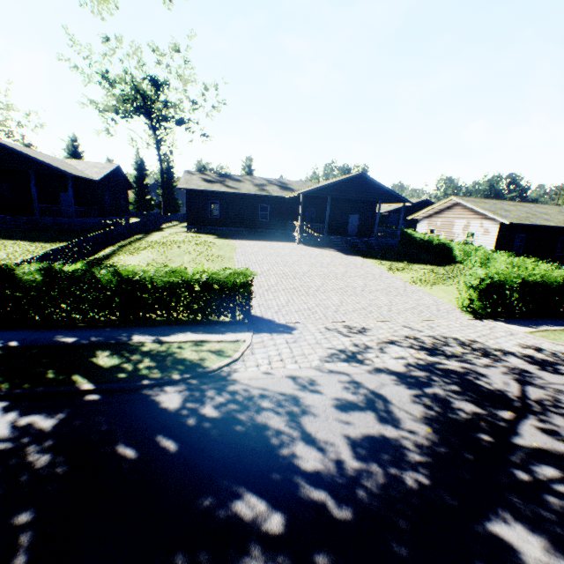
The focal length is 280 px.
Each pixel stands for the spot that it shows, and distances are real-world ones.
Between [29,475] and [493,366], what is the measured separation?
1050 cm

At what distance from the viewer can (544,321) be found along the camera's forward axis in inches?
484

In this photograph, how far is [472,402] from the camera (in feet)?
20.9

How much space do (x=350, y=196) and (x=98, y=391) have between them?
2399cm

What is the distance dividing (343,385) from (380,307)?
680cm

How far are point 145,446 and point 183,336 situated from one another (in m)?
4.07

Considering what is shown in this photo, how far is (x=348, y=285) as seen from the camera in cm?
1534

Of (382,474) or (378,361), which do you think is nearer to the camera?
(382,474)

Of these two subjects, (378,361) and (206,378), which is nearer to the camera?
(206,378)

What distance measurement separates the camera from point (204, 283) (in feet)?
30.9

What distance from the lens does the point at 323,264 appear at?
62.9ft

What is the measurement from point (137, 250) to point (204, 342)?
13.3 metres

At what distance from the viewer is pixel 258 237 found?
1075 inches

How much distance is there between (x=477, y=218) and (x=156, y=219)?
108ft

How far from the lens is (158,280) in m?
9.03

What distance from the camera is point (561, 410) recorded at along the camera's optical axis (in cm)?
630

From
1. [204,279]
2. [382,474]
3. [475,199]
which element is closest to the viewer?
[382,474]

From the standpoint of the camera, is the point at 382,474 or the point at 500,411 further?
the point at 500,411

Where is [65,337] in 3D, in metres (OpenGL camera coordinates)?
(-6.11, -1.56, -7.97)

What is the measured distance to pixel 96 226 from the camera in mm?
27031

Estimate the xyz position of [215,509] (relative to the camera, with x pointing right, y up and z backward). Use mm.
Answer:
(-876, -2999, -3713)

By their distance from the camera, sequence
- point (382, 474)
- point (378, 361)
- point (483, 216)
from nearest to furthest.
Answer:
point (382, 474), point (378, 361), point (483, 216)

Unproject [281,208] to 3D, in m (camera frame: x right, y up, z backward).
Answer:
(-0.05, 7.62, -29.20)
